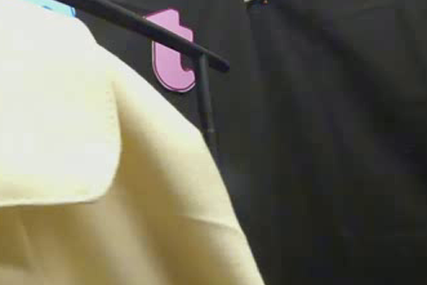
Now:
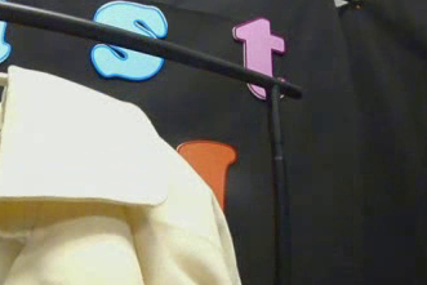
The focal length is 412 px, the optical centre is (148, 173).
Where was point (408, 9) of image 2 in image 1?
[317, 3]
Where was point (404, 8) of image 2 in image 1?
[313, 2]
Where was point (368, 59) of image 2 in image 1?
[276, 52]
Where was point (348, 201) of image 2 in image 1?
[260, 193]
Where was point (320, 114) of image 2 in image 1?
[228, 105]
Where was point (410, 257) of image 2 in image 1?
[329, 245]
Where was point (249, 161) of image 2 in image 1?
hidden
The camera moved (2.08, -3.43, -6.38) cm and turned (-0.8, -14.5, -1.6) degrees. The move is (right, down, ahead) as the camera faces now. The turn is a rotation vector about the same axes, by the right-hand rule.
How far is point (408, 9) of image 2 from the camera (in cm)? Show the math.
Match in image 1: (317, 3)
Lens distortion: too large to triangulate
Depth ≈ 116.0 cm
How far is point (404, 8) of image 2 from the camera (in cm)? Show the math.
Match in image 1: (313, 2)
Lens distortion: too large to triangulate
Depth ≈ 117.4 cm
